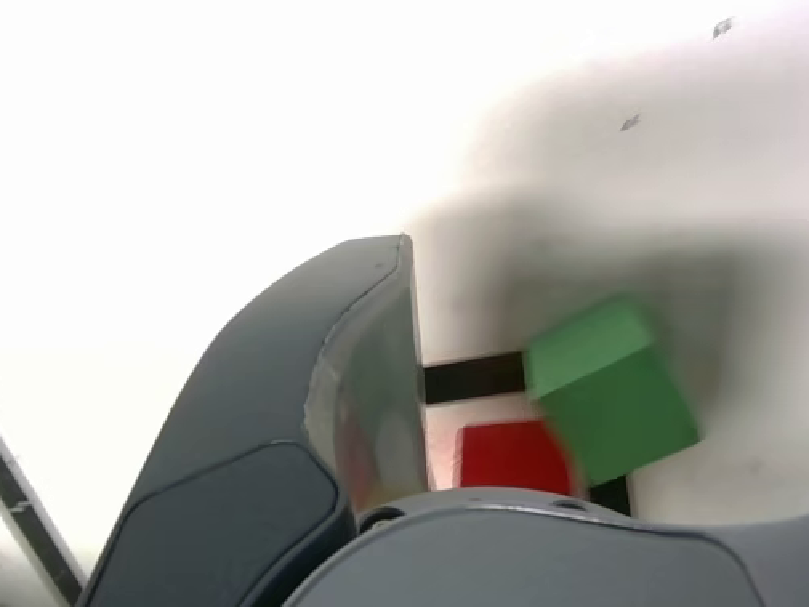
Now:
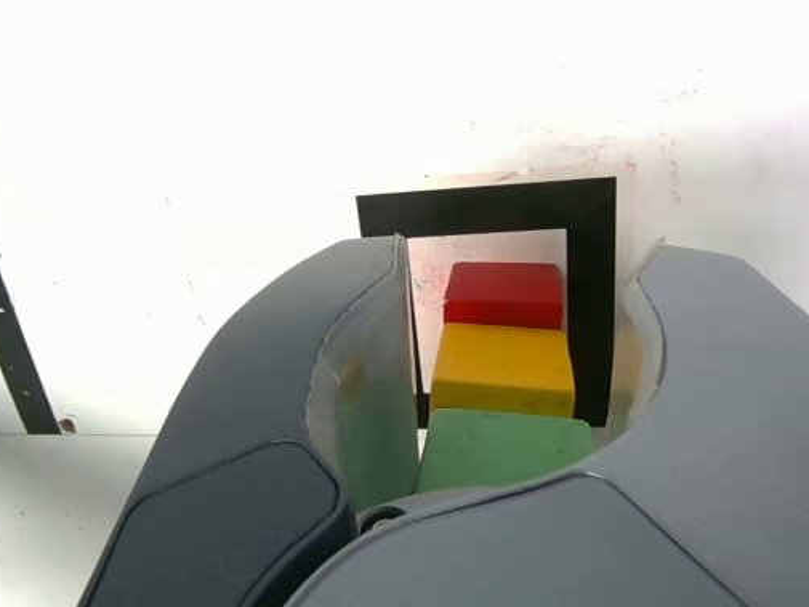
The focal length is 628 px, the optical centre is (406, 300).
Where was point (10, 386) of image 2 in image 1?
[39, 572]
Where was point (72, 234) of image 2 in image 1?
[83, 436]
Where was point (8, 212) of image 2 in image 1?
[18, 421]
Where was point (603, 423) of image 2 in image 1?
hidden
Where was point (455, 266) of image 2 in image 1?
[463, 439]
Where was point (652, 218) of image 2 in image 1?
hidden
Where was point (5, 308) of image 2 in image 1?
[27, 505]
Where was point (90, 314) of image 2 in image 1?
[110, 504]
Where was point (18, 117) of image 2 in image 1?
[16, 338]
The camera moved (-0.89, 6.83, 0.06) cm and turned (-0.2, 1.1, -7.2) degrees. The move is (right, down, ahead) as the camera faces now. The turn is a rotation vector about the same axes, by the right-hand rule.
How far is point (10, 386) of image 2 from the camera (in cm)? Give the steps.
Match in image 1: (39, 572)
Lens distortion: small
Without the rotation = (39, 572) rotated by (0.2, -1.1, 7.2) degrees = (-8, 523)
Shift in y = 523 - 386 = 137 px
Pixels from centre = 523 - 300 = 223 px
Depth = (focal length * move down - pixels from centre * move ahead) / shift = (628 * 6.83 - 223 * 0.06) / 137 = (4289.24 - 13.38) / 137 = 4275.86 / 137 = 31.2 cm
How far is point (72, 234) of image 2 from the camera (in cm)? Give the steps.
Match in image 1: (83, 436)
Lens distortion: small
Without the rotation = (83, 436) rotated by (0.2, -1.1, 7.2) degrees = (53, 392)
Shift in y = 392 - 234 = 158 px
Pixels from centre = 392 - 300 = 92 px
Depth = (focal length * move down - pixels from centre * move ahead) / shift = (628 * 6.83 - 92 * 0.06) / 158 = (4289.24 - 5.52) / 158 = 4283.72 / 158 = 27.1 cm
